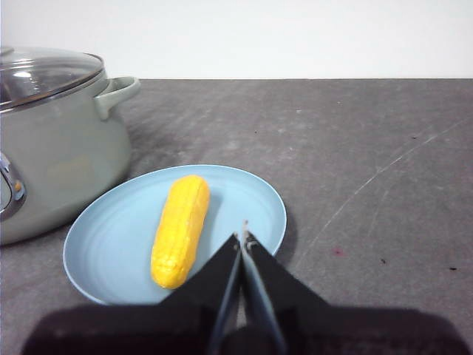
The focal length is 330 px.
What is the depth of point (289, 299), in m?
0.08
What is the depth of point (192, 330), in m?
0.05
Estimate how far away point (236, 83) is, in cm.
75.6
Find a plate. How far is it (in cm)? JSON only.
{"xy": [104, 244], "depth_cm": 31.4}
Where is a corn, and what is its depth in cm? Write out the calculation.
Pixel: (180, 229)
Endpoints: (158, 226), (199, 236)
Apparent size = sqrt((199 - 158)^2 + (236 - 226)^2) = 42 px
Physical size: about 3.7 cm
Distance from the camera = focal length * physical size / apparent size = 330 * 3.7 / 42 = 29.1 cm
